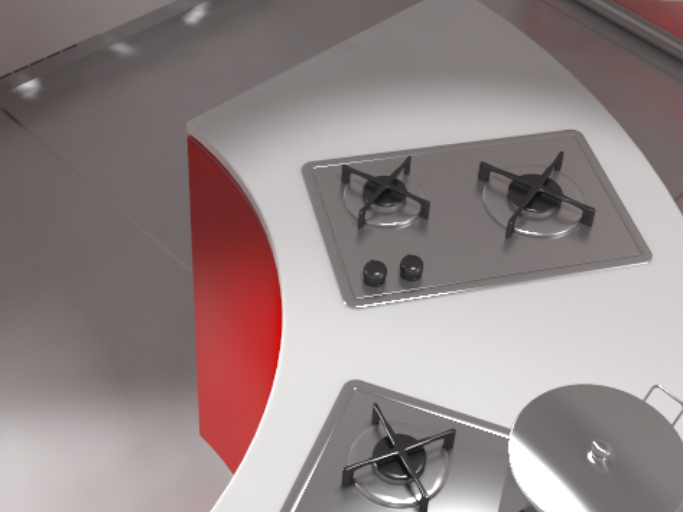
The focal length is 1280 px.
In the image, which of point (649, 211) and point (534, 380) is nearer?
point (534, 380)

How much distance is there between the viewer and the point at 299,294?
5.71 feet

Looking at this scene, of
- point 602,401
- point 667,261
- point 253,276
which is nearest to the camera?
point 602,401

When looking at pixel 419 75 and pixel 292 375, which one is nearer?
pixel 292 375

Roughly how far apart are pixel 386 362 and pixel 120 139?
179 centimetres

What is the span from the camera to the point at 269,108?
6.61 feet

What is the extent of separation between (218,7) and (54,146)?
73 centimetres

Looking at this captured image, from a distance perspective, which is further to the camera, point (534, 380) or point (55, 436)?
point (55, 436)

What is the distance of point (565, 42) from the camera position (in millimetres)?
3679

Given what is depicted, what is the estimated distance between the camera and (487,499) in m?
1.52

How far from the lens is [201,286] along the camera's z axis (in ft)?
7.27

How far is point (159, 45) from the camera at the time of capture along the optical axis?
141 inches

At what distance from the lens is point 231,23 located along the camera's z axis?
366cm

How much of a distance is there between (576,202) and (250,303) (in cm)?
55

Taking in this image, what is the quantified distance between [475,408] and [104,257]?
156 centimetres

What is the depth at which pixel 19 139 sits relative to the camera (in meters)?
3.27

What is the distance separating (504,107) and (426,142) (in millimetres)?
161

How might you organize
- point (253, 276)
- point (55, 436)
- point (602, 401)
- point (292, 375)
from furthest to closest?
point (55, 436) > point (253, 276) > point (292, 375) > point (602, 401)

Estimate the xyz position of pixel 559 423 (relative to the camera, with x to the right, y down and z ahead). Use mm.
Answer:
(229, 175, 1348)

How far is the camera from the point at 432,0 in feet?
7.38

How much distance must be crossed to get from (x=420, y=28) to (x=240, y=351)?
2.07 ft

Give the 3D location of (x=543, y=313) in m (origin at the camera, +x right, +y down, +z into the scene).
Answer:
(0.27, 0.08, 1.73)

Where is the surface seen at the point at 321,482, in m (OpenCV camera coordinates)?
(-0.02, 0.26, 1.53)
